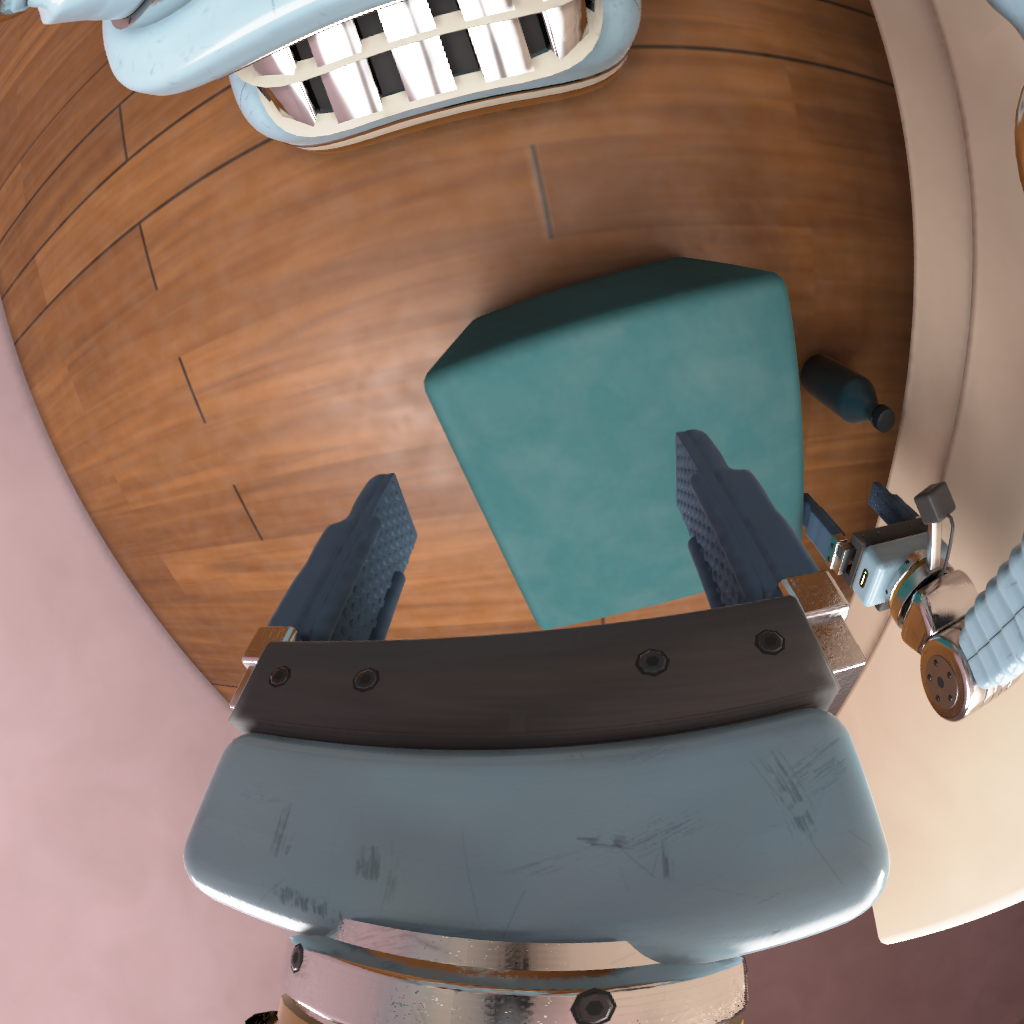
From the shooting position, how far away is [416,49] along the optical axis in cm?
23.5

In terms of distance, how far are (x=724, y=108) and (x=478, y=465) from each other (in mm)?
562

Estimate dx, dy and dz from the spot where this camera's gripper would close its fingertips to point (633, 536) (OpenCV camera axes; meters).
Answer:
(0.101, 0.031, 0.244)

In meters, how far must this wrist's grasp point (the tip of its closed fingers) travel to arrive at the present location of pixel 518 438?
0.204

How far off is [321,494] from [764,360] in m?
0.685

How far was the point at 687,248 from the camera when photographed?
48.4 cm

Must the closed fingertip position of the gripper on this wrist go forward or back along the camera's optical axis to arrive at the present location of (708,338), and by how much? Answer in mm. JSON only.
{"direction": "forward", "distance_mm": 141}

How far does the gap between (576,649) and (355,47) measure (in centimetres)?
47.3

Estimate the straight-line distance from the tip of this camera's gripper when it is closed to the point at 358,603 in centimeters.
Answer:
7.1

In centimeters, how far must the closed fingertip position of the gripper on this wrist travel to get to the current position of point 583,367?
19.5

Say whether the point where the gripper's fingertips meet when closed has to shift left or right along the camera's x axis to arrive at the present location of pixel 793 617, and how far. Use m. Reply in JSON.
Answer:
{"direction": "right", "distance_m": 0.034}

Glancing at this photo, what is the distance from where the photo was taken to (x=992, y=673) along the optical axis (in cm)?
14.9

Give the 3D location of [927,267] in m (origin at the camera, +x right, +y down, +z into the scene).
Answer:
(0.433, -0.255, 0.277)

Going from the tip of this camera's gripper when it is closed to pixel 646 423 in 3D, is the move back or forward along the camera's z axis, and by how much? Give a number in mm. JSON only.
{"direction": "forward", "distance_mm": 184}

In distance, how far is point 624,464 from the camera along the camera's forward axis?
358 millimetres

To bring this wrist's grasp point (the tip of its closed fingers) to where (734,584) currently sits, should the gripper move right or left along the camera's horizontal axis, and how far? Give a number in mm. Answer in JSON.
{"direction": "right", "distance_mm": 42}

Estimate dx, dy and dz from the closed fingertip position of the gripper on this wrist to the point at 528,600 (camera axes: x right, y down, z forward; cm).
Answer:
(0.8, 9.8, 29.8)

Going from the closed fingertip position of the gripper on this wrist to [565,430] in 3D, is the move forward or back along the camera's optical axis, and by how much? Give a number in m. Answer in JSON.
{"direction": "forward", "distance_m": 0.192}

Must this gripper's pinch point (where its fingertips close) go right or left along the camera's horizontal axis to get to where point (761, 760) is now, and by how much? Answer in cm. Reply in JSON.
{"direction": "right", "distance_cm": 2.0}

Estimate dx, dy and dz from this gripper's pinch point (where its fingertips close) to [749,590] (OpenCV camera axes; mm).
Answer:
(38, 24, -74)
